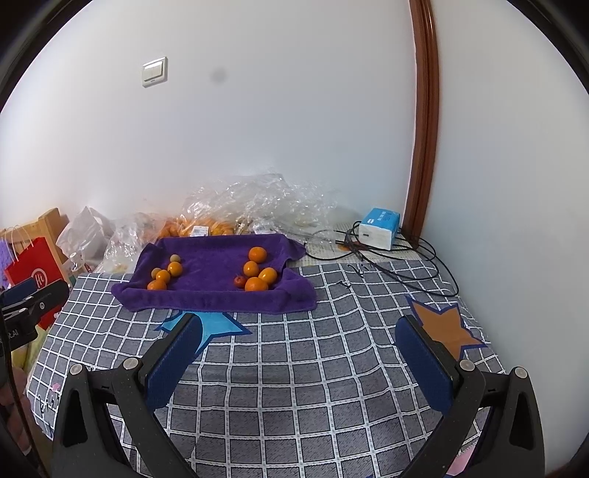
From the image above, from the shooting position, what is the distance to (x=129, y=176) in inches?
22.49

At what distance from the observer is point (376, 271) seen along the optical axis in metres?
0.477

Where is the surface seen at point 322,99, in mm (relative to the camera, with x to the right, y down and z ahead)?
(64, -412, 515)

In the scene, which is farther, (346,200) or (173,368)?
(346,200)

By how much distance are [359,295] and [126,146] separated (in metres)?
0.801

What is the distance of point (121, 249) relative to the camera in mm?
471

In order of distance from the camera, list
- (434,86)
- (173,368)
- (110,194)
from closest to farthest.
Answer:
(173,368) → (434,86) → (110,194)

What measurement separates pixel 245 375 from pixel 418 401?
23.7 cm

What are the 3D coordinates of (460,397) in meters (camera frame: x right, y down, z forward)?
(0.051, 0.046, 0.046)

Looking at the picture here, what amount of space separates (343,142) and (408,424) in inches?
25.56

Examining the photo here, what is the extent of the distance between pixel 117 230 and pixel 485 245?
0.930 m

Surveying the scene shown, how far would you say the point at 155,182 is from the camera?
0.595 m

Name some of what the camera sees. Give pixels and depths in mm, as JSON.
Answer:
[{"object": "blue-white box", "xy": [379, 228], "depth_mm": 537}, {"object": "purple towel", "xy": [210, 272], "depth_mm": 459}]

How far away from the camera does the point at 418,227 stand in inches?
26.14

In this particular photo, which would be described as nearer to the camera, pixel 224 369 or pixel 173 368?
pixel 173 368

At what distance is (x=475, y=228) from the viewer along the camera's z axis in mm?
407

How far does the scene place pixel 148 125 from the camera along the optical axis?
0.500 m

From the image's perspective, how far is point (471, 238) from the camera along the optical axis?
0.425 metres
